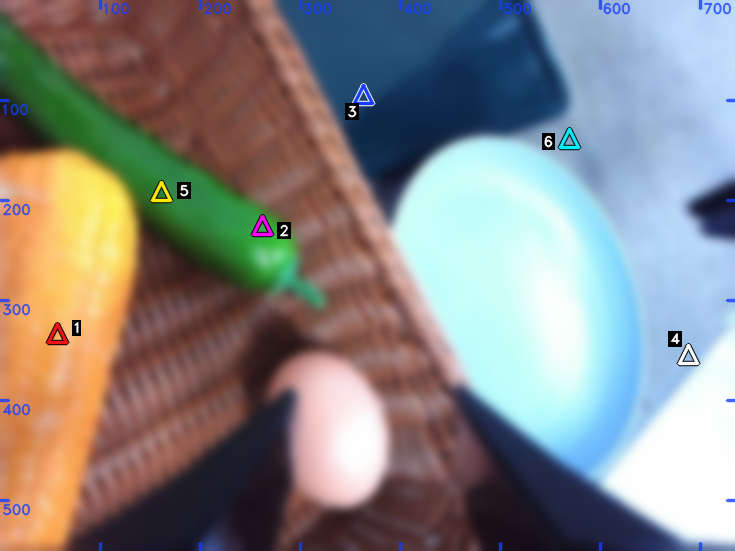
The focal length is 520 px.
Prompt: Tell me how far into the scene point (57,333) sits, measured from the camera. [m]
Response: 0.148

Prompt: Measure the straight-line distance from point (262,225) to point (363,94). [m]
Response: 0.136

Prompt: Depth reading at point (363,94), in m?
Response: 0.300

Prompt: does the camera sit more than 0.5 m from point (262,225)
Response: No.

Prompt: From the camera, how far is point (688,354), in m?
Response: 0.423

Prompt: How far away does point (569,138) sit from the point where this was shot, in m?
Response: 0.406

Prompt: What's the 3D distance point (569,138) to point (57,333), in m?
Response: 0.370

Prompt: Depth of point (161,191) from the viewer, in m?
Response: 0.190

